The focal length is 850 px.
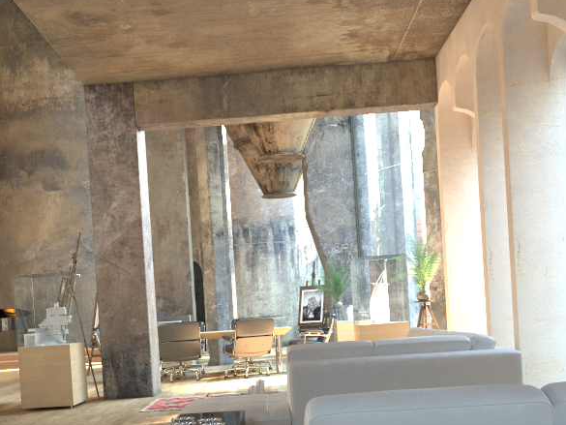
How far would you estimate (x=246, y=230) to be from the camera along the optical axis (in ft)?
78.3

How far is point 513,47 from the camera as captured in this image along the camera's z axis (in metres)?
7.75

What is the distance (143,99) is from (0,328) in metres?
13.6

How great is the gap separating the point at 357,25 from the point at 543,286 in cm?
344

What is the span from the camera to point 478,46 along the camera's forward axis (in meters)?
8.64

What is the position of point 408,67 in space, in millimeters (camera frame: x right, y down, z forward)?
(1492, -1705, 10645)

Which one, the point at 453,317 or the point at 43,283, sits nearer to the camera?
the point at 453,317

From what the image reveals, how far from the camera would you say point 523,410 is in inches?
70.6

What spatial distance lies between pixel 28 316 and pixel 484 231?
34989 mm

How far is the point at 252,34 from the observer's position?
9.25 m

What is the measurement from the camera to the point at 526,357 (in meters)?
7.43

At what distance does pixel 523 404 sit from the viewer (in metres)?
1.80

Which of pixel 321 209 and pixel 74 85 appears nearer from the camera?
pixel 321 209

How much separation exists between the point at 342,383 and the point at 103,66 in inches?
241

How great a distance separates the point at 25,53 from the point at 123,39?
16585 millimetres

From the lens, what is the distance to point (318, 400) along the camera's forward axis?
6.06 feet

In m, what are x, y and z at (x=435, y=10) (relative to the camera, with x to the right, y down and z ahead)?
(1.51, -1.99, 8.99)

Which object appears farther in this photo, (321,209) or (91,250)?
(91,250)

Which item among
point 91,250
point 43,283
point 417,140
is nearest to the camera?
point 91,250

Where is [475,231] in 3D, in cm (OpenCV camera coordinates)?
(231, 25, 1047)

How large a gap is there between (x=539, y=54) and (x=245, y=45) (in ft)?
10.7

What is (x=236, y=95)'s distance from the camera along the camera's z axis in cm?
1059

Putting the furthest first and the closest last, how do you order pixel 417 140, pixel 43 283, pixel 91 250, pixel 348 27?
1. pixel 43 283
2. pixel 417 140
3. pixel 91 250
4. pixel 348 27
